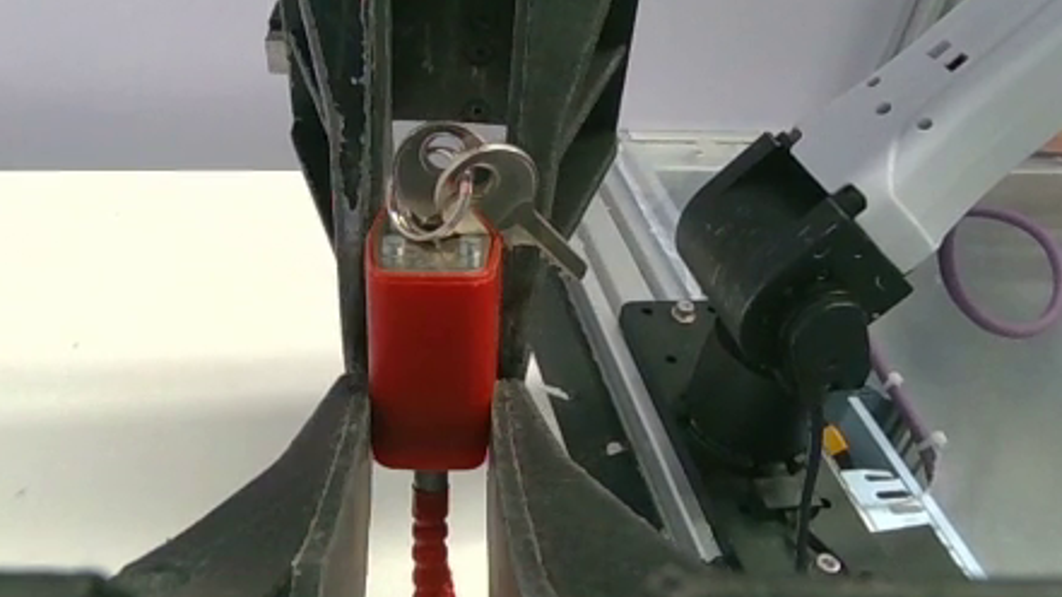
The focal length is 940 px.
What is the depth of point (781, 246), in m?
0.37
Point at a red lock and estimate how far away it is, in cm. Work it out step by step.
Location: (432, 292)
Edge pixels: (434, 244), (434, 470)
Span in the image = 470 - 244 = 226 px
Physical span: about 3.0 cm
Distance = focal length * physical span / span in the image = 940 * 3.0 / 226 = 12.5 cm
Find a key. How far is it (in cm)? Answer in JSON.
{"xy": [502, 169], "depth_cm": 12.9}
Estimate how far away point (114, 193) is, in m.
0.59
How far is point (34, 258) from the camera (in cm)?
53.0
